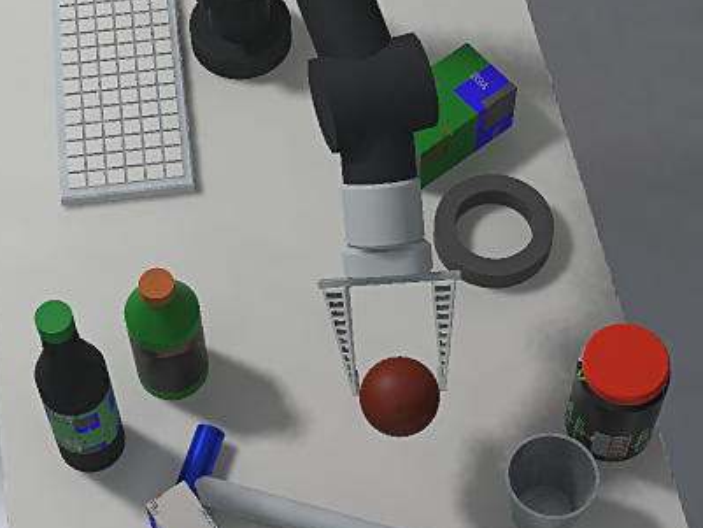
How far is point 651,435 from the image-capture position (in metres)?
1.53

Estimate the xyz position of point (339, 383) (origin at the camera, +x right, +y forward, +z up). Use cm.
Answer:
(-1.1, 157.4, -10.9)

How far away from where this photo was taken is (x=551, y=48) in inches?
105.80

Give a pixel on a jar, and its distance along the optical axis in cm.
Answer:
[617, 392], 142.9 cm

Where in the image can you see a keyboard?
(114, 34)

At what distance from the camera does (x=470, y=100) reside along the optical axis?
165.7 centimetres

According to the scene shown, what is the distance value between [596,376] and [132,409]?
0.42 m

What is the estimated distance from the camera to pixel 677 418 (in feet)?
7.75

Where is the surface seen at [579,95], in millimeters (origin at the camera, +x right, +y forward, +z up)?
(346, 2641, 256)

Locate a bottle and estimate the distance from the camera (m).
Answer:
(76, 392), 1.403 m

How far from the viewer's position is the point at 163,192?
1.67 m

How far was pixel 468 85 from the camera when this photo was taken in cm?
166.6

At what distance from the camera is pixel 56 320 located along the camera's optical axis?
1344 millimetres

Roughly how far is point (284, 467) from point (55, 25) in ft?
1.79

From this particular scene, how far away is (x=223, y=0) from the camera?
1.65 metres

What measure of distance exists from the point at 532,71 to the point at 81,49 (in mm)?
457

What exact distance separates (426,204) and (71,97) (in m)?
0.37
